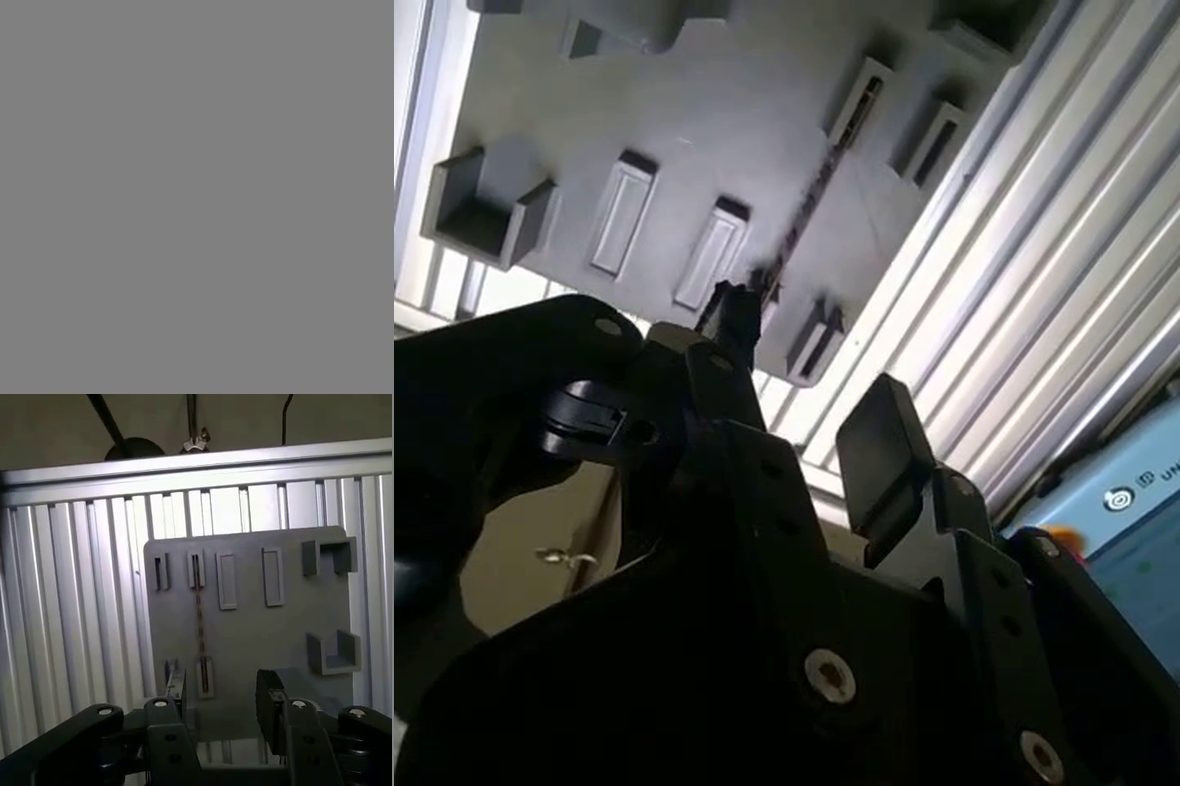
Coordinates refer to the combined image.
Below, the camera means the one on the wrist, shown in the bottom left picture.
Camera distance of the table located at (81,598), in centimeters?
33.7 centimeters
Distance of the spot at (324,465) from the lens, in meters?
0.330 meters
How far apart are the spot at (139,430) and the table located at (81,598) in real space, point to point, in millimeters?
930 millimeters
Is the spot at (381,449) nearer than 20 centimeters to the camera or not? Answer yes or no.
No
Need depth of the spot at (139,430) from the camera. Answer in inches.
42.8 inches
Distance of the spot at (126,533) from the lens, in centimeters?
33.3 centimeters
